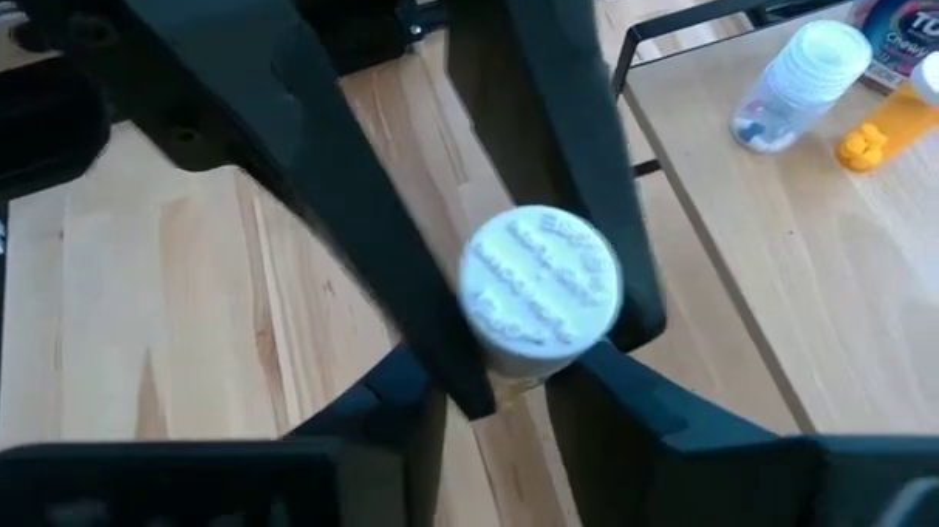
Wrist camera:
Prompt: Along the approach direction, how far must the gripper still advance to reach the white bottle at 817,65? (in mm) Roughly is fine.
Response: About 134 millimetres, forward only.

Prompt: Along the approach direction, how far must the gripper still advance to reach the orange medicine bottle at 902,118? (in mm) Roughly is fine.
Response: About 145 millimetres, forward only.

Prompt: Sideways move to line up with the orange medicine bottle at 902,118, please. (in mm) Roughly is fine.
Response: Roughly 200 millimetres right for the orange medicine bottle at 902,118.

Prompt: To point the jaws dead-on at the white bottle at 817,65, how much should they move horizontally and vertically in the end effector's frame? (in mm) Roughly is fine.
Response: 147 millimetres right and 55 millimetres up in the gripper frame.

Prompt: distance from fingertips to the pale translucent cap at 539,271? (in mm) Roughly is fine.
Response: 47 millimetres in a straight line.

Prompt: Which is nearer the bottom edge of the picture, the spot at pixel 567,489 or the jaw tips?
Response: The spot at pixel 567,489 is nearer the bottom of the picture than the jaw tips.

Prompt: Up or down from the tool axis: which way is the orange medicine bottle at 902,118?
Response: In the gripper frame, pointing straight at the orange medicine bottle at 902,118 requires the gripper to move up.

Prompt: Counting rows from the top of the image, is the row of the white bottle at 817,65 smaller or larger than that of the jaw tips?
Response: The row number is smaller for the white bottle at 817,65.

